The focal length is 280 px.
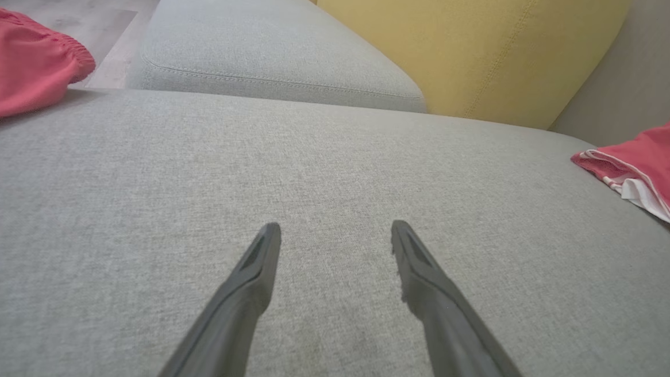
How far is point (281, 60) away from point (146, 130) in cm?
33.7

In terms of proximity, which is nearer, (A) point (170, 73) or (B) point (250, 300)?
(B) point (250, 300)

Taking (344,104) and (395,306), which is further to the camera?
(344,104)

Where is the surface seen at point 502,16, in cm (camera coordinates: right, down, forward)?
(30.1, -30.9, 51.0)

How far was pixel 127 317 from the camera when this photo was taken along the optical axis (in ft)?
0.335

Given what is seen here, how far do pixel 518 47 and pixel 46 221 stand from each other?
67.0 centimetres

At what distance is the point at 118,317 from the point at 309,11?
992 mm

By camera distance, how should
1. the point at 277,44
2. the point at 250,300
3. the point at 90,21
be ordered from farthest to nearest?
1. the point at 90,21
2. the point at 277,44
3. the point at 250,300

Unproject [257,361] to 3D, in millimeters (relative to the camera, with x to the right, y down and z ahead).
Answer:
(-29, 66, 101)

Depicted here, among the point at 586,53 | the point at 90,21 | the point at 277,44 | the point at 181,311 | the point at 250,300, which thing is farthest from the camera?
the point at 90,21

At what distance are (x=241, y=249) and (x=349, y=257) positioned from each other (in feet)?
0.181

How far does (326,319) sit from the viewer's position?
0.393ft

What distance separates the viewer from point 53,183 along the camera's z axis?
14.3 cm

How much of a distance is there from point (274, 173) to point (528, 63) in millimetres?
583

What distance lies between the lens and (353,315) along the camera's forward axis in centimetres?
12.4

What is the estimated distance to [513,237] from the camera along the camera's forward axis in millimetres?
194

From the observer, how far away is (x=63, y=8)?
1503mm

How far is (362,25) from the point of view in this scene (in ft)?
3.095

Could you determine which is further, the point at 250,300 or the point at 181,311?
the point at 181,311

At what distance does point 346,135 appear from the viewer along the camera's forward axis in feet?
0.851

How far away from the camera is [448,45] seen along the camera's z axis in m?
0.614

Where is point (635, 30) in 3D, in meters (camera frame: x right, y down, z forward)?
(0.625, -0.332, 0.562)

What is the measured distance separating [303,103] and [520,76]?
0.479 m
